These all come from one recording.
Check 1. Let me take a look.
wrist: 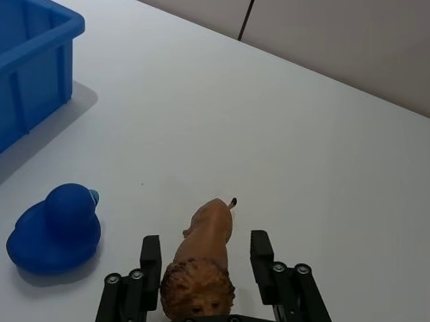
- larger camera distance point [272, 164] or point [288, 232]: point [272, 164]
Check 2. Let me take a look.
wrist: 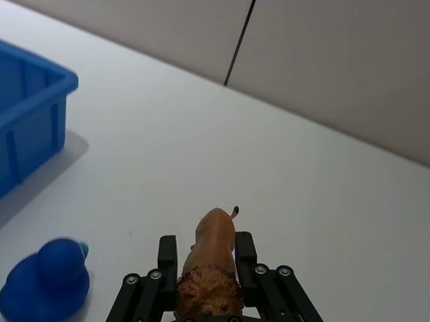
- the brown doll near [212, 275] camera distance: 14.8 centimetres
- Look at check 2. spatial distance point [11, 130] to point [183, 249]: 15.1 centimetres
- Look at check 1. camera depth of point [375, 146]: 36.5 centimetres
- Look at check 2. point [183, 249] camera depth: 26.4 centimetres
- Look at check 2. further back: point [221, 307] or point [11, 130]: point [11, 130]
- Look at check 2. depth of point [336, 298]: 27.1 centimetres
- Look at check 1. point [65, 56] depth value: 25.0 centimetres
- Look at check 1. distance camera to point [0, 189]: 21.4 centimetres
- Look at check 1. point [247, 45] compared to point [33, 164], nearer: point [33, 164]
